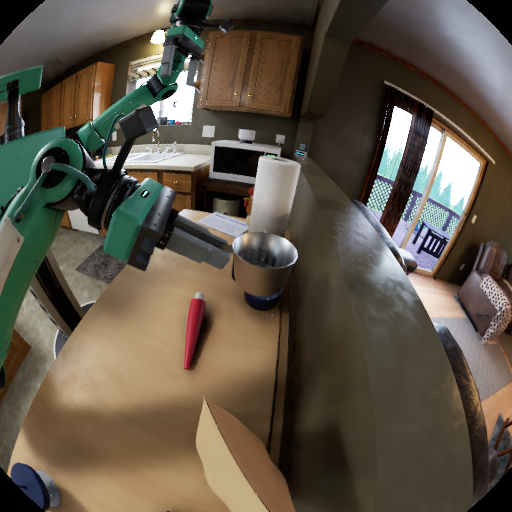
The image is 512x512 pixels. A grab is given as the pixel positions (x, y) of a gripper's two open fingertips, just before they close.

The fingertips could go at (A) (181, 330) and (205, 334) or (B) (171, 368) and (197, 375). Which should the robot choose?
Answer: A

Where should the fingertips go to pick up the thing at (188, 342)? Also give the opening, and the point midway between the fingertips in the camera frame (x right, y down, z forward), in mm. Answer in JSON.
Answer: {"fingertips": [[181, 328], [206, 332]], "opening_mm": 47, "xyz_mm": [-115, 138, 341]}

